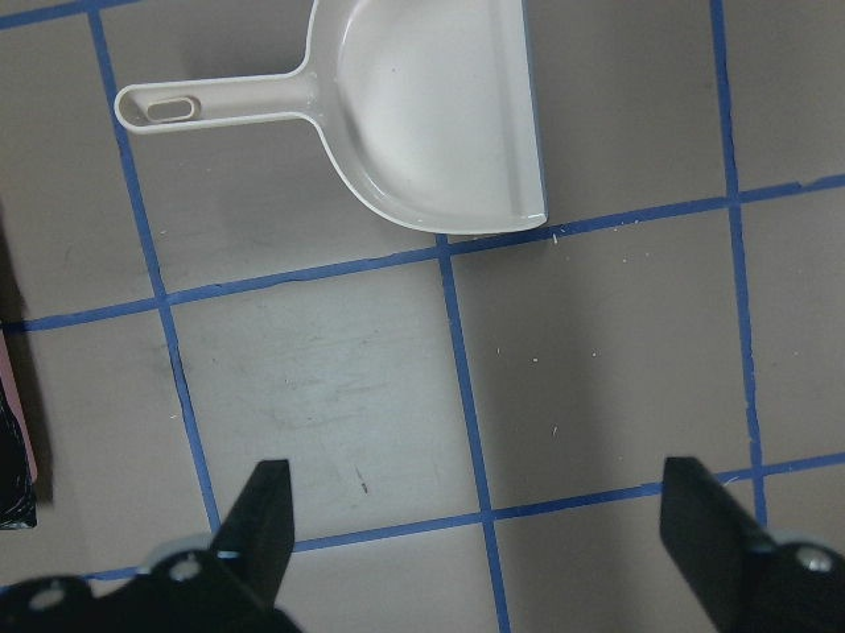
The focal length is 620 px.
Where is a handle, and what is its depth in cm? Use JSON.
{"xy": [148, 108], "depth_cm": 41.3}
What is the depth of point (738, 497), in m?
0.55
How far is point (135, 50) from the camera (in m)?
0.49
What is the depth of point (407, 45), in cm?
48.3
